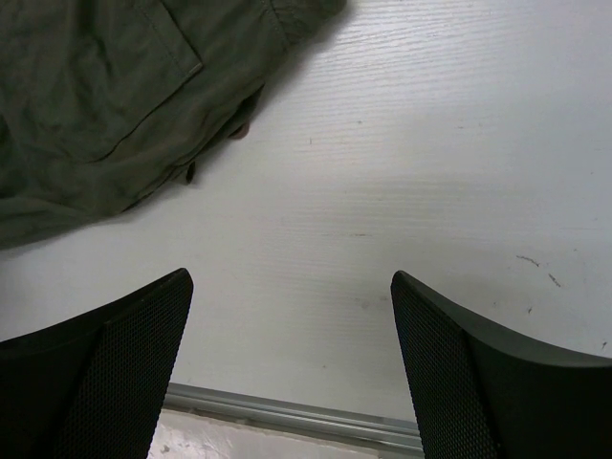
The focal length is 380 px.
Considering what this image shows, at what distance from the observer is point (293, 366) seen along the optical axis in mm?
325

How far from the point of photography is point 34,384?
0.210ft

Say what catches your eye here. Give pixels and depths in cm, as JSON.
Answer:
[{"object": "shorts", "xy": [104, 105], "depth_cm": 28.1}]

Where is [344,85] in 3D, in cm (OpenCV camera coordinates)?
(2.7, -10.4, 25.8)

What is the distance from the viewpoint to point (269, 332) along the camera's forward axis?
32.3cm

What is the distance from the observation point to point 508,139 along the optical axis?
0.780 feet

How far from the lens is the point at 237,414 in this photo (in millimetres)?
356

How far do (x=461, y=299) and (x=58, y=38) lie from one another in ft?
1.168

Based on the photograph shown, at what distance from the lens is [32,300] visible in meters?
0.398

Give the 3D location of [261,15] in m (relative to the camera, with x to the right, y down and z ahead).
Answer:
(-0.028, -0.138, 0.234)

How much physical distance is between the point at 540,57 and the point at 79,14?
0.310 meters

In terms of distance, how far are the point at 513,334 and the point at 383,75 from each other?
210 mm

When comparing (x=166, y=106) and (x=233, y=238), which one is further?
(x=233, y=238)

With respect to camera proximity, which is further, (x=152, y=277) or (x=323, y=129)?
(x=152, y=277)

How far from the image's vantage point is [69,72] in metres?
0.275

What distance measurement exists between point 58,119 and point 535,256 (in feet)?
1.203

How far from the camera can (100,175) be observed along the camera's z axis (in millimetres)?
291

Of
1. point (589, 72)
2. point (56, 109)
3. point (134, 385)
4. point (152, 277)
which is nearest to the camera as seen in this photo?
point (134, 385)
